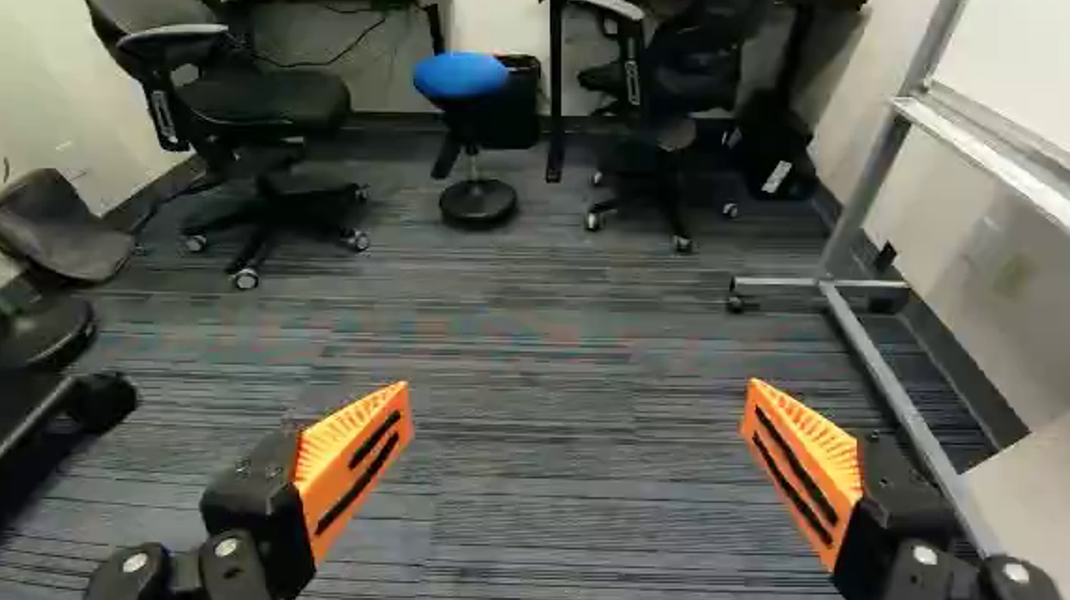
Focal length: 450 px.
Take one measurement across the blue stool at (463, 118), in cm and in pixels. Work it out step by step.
Actual size: about 63.0 cm
Edge pixels: (459, 52), (472, 227)
Size in the image = sqrt((472 - 459)^2 + (227 - 52)^2) = 175 px
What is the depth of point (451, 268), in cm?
165.1
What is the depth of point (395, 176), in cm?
219.7
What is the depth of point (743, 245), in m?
1.778
